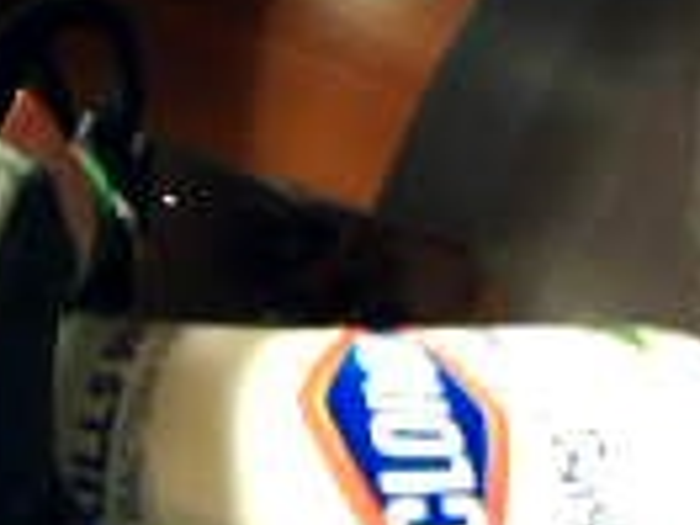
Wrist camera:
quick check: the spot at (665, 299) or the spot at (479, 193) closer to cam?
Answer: The spot at (665, 299)
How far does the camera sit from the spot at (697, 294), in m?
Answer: Approx. 0.254 m
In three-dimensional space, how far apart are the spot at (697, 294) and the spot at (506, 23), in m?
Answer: Approx. 0.574 m
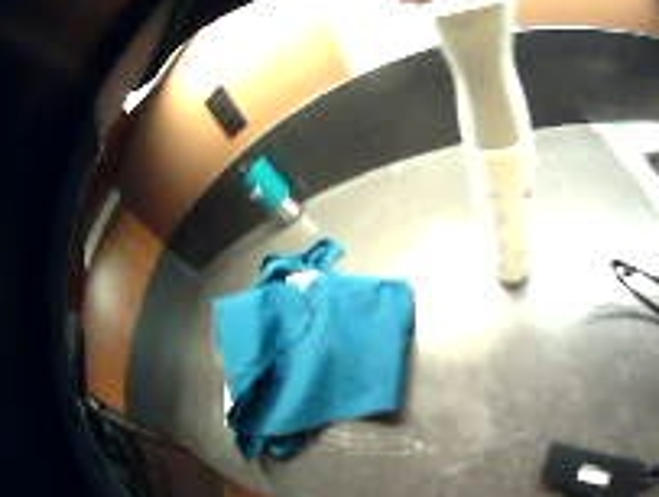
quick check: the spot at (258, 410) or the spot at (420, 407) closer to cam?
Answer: The spot at (420, 407)
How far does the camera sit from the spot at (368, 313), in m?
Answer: Approx. 0.319 m
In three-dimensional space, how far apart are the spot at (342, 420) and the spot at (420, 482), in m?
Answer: Approx. 0.125 m
